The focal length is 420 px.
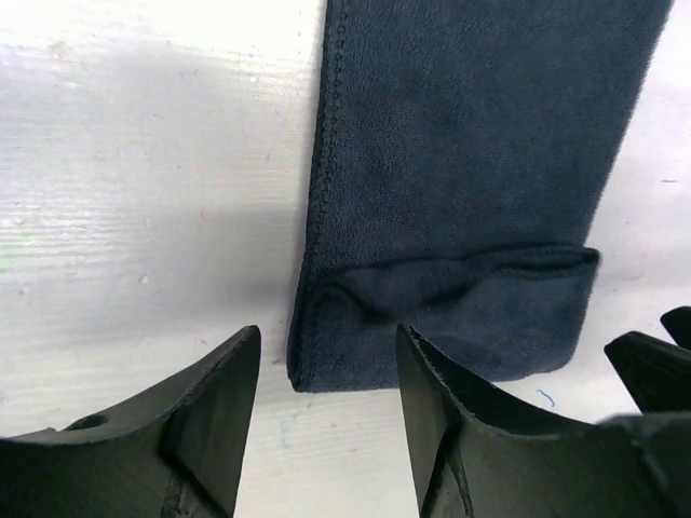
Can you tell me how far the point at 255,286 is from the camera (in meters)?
0.170

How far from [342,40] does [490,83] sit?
63 millimetres

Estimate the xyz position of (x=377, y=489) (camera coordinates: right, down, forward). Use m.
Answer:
(0.014, 0.131, 0.242)

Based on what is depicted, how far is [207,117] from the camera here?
14.2cm

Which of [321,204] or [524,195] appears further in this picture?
[524,195]

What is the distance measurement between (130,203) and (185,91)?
0.042 metres

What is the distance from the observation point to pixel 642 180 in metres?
0.221

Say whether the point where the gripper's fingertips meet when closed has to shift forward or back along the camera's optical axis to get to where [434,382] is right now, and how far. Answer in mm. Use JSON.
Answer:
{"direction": "back", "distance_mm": 54}

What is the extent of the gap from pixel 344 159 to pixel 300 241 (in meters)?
0.037

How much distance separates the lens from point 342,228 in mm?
169

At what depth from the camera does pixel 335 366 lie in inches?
7.38

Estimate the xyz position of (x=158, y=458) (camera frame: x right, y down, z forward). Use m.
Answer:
(-0.031, 0.031, 0.067)

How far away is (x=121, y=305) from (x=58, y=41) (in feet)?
0.286

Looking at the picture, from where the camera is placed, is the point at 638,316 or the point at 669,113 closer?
the point at 669,113

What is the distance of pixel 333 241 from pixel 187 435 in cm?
10.2

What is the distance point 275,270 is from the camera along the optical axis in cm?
17.0

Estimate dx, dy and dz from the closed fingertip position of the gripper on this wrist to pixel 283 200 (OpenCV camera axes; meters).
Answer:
(-0.018, -0.048, 0.013)

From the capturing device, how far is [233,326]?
0.174 meters

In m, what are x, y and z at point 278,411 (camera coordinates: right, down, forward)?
(-0.035, 0.070, 0.197)

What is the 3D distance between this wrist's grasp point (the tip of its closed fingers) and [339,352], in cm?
4.0

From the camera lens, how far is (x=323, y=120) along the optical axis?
0.154 meters

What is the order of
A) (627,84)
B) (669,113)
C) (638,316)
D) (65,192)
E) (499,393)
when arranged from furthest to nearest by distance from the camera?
(638,316) → (669,113) → (627,84) → (65,192) → (499,393)

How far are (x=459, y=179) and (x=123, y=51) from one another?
0.425 feet

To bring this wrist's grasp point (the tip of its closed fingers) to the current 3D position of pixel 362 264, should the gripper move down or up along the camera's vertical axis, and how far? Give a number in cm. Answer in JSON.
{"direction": "up", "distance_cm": 2.3}

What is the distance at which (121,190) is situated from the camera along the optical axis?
0.141 meters

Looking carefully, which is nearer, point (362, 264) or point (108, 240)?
point (108, 240)

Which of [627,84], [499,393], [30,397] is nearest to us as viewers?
[499,393]
